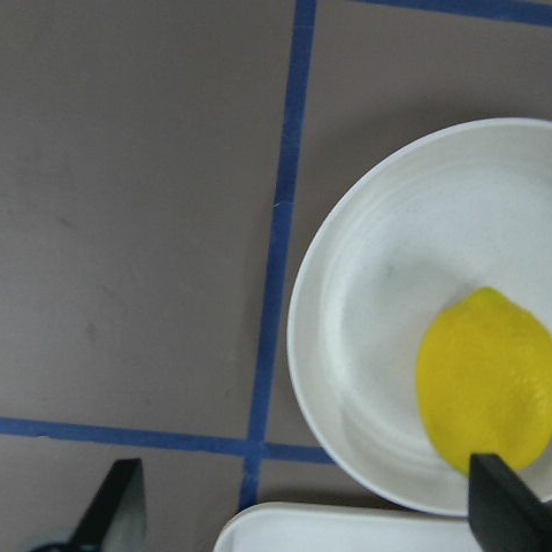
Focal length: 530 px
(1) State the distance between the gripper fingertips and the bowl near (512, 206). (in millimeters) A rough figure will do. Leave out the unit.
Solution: 183
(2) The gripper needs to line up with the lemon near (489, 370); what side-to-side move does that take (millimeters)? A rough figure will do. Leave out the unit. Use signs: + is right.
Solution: +85
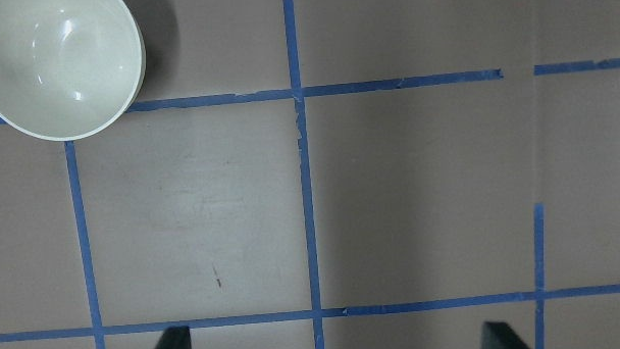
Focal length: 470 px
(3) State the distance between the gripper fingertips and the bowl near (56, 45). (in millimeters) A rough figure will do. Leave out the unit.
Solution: 436
